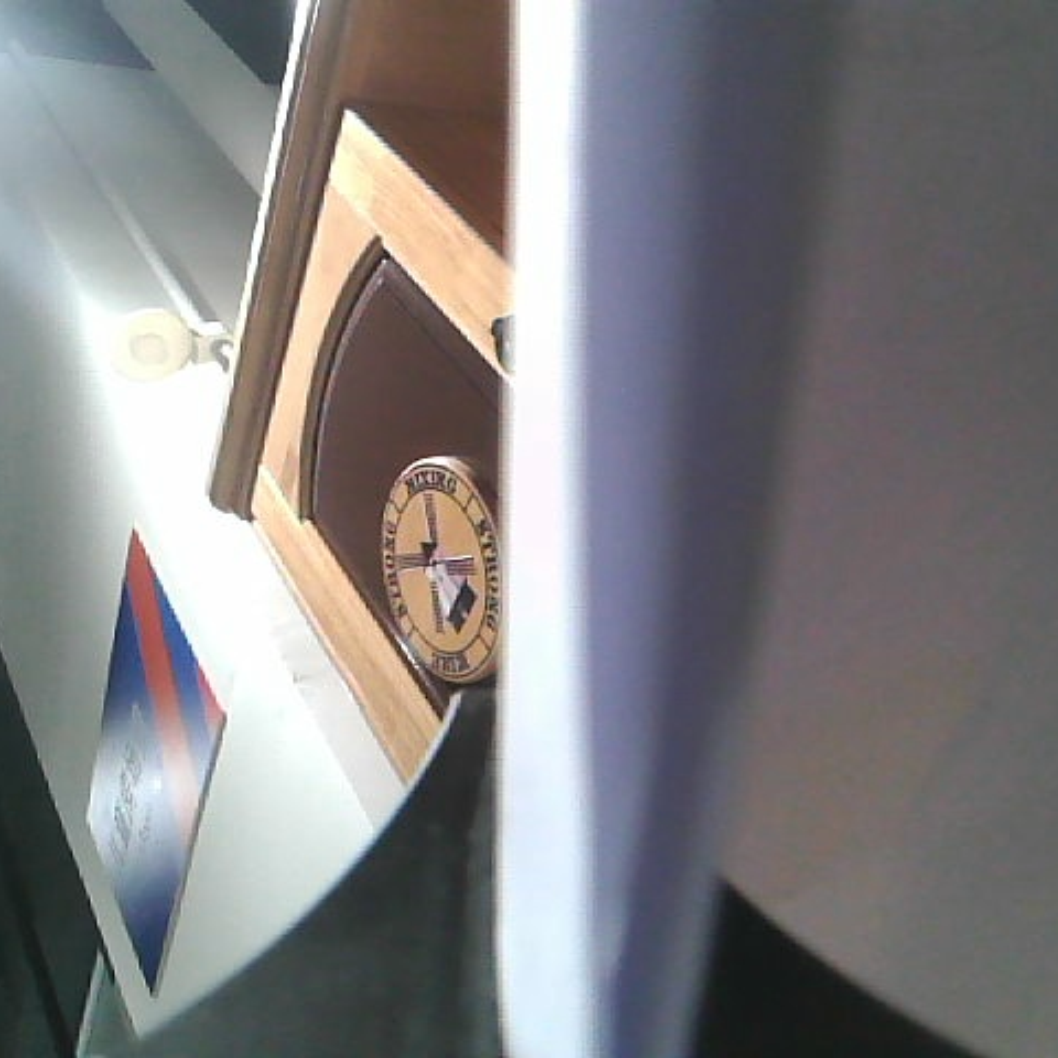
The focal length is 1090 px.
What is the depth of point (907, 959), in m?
0.379
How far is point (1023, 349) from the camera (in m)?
0.326
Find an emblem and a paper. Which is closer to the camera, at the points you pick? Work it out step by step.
Emblem: at (446, 569), depth ≈ 74.5 cm
Paper: at (955, 441), depth ≈ 33.5 cm
Comparison: 33.5 < 74.5
Closer: paper
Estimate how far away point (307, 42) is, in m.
0.796
